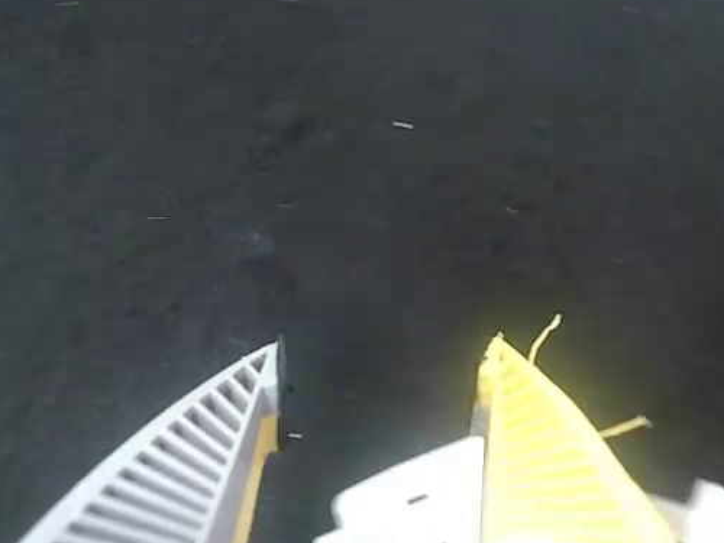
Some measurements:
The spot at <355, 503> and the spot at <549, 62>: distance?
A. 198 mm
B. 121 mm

A

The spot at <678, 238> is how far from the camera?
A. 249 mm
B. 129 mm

A

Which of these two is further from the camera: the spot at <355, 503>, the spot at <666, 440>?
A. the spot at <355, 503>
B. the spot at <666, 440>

B

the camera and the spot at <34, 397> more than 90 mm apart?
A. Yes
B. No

A

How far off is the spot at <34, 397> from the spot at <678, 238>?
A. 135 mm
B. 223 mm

B

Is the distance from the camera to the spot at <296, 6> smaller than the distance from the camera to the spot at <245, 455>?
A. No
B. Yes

A

